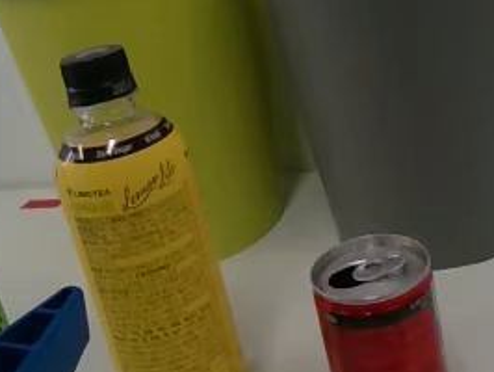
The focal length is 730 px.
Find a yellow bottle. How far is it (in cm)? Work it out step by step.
Pixel: (151, 274)
Edges: (83, 268), (208, 226)
Apparent size = sqrt((208 - 83)**2 + (268 - 226)**2) = 132 px
Actual size ~ 6.1 cm
Distance from the camera = focal length * actual size / apparent size = 730 * 6.1 / 132 = 33.7 cm
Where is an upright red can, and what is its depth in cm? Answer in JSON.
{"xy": [385, 363], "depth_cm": 29.9}
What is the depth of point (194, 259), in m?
0.35
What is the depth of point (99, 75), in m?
0.33
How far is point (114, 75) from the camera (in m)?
0.33
